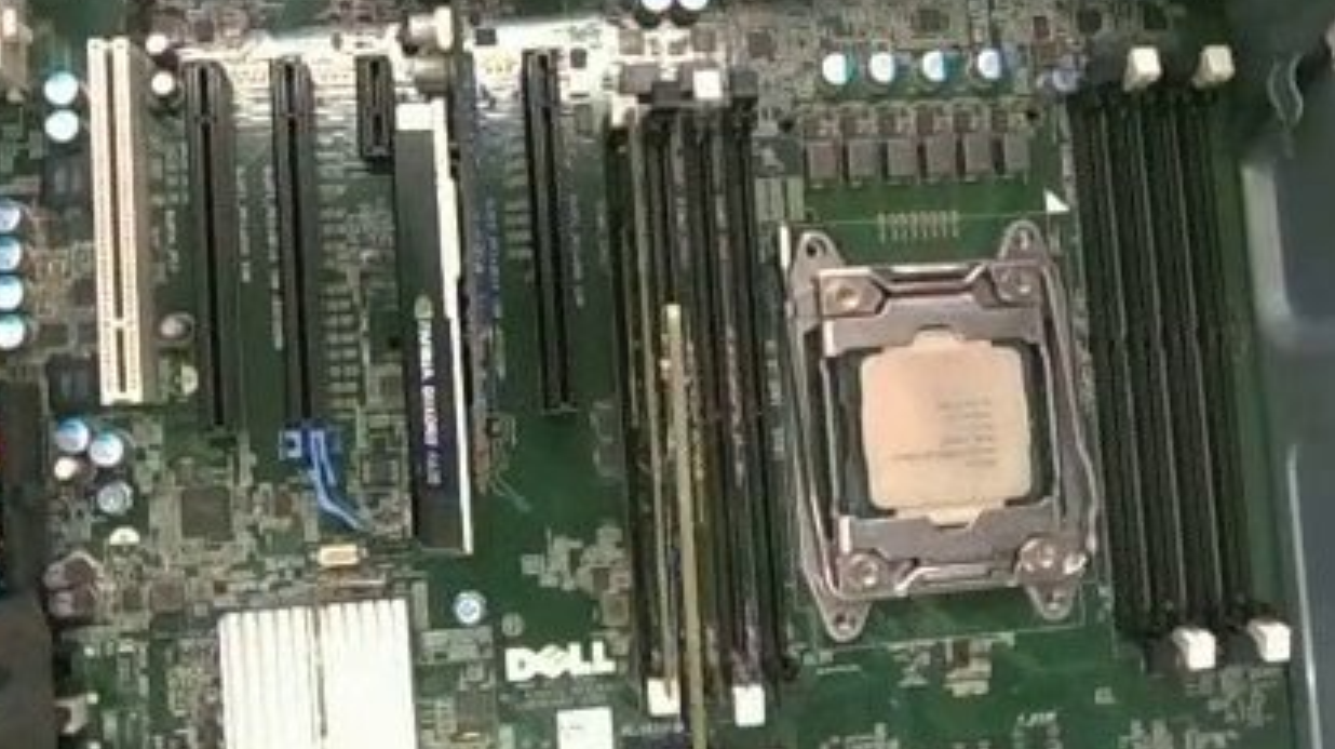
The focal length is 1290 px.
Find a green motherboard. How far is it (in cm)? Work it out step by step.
Location: (688, 79)
Edges: (59, 474), (1247, 363)
Size in pixels = √((1247 - 59)² + (474 - 363)²) = 1193 px
True size ≈ 30.1 cm
Depth = focal length × true size / size in pixels = 1290 × 30.1 / 1193 = 32.5 cm
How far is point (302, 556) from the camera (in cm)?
31.0
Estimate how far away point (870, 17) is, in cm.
33.6
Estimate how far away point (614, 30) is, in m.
0.328
